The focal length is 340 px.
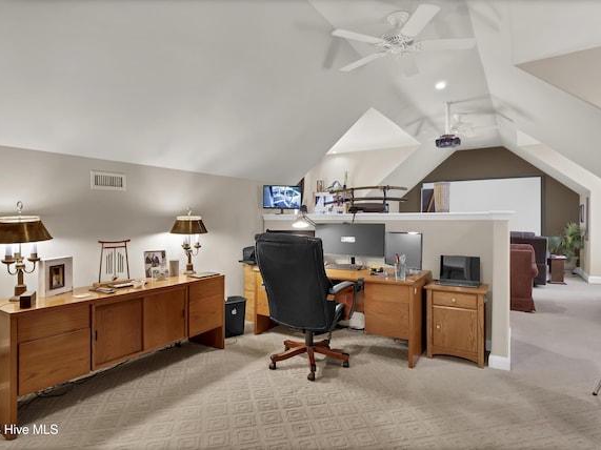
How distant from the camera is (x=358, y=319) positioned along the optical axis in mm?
3861

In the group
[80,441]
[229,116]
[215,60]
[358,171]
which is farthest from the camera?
[358,171]

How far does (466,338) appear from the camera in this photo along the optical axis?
2.86 meters

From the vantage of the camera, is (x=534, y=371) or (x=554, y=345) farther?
(x=554, y=345)

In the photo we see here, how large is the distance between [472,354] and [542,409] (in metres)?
0.66

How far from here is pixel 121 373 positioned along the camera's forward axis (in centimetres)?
278

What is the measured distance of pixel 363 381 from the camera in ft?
8.62

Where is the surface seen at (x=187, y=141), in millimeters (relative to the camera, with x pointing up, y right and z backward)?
(817, -1101, -3280)

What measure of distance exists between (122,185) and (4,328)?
144cm

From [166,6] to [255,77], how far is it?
3.27 ft

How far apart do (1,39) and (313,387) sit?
2921 millimetres

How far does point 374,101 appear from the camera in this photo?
14.5 ft

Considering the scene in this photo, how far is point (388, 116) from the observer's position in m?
5.02

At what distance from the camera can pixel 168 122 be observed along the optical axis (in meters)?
2.95

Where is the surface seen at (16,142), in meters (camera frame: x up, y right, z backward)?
(0.58, -2.00, -2.36)

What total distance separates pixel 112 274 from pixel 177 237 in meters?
0.77

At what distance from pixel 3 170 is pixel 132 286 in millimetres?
1193

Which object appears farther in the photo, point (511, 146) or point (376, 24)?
point (511, 146)

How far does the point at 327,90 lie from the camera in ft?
12.2

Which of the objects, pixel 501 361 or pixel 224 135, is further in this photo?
pixel 224 135

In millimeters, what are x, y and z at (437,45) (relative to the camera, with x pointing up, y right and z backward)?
(1348, 1027, -2530)

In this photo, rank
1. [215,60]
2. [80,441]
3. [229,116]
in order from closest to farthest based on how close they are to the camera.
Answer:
[80,441] < [215,60] < [229,116]

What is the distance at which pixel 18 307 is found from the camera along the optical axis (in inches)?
81.9
